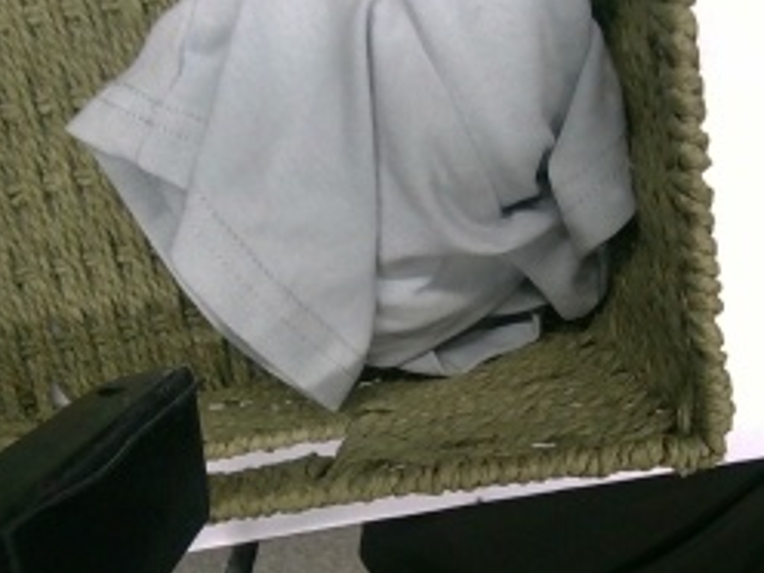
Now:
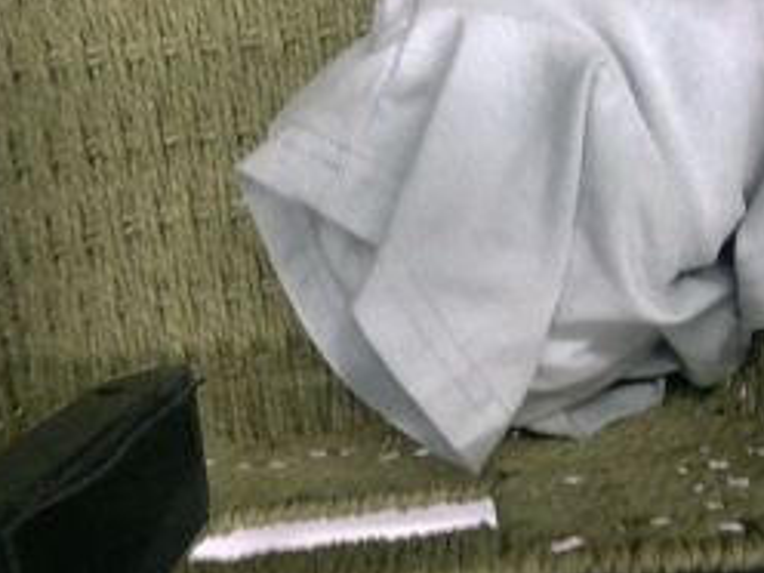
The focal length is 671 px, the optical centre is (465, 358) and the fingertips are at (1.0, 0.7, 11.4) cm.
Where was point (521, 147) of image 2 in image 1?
[316, 89]
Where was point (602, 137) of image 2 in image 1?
[387, 73]
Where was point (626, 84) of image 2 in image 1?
[407, 18]
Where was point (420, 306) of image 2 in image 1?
[234, 250]
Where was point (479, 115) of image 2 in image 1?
[270, 60]
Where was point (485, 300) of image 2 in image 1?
[301, 241]
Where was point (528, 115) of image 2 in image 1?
[319, 56]
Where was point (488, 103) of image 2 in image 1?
[279, 47]
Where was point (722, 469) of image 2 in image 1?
[561, 394]
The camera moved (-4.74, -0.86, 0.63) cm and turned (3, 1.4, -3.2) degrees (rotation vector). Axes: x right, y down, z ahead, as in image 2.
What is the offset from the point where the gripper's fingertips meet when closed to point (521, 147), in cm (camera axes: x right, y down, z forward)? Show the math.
Match in image 1: (316, 89)
Lens distortion: small
With the camera's turn undone = (316, 89) rotated by (-3, -1.4, 3.2) degrees = (316, 119)
Parallax in x = 316 − 521 = -205 px
Pixels from centre = 316 − 465 = -149 px
Depth = (focal length × move right − pixels from centre × move ahead) ÷ parallax = (671 × (-4.74) − (-149) × 0.63) ÷ (-205) = (-3180.54 − (-93.87)) ÷ (-205) = -3086.67 ÷ (-205) = 15.1 cm
Right of the camera = (x − centre x) × depth ÷ focal length = (521 − 465) × 15.1 ÷ 671 = 1.3 cm
Down from the camera = (y − centre y) × depth ÷ focal length = (147 − 358) × 15.1 ÷ 671 = -4.7 cm
From the fingertips = (right, down, depth) − fingertips = (1.3, -4.7, 15.1) − (1.0, 0.7, 11.4) = (0.3, -5.4, 3.7) cm
If I closed now, would that point be between the fingertips? no
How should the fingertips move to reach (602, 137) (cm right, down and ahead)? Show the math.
Match in image 1: (387, 73)
Lens distortion: small
With the camera's turn undone = (387, 73) rotated by (-3, -1.4, 3.2) degrees = (387, 109)
Parallax in x = 387 − 602 = -215 px
Pixels from centre = 387 − 465 = -78 px
Depth = (focal length × move right − pixels from centre × move ahead) ÷ parallax = (671 × (-4.74) − (-78) × 0.63) ÷ (-215) = (-3180.54 − (-49.14)) ÷ (-215) = -3131.4 ÷ (-215) = 14.6 cm
Right of the camera = (x − centre x) × depth ÷ focal length = (602 − 465) × 14.6 ÷ 671 = 3.0 cm
Down from the camera = (y − centre y) × depth ÷ focal length = (137 − 358) × 14.6 ÷ 671 = -4.8 cm
From the fingertips = (right, down, depth) − fingertips = (3.0, -4.8, 14.6) − (1.0, 0.7, 11.4) = (2.0, -5.5, 3.2) cm
If I closed now, would that point be between the fingertips? no
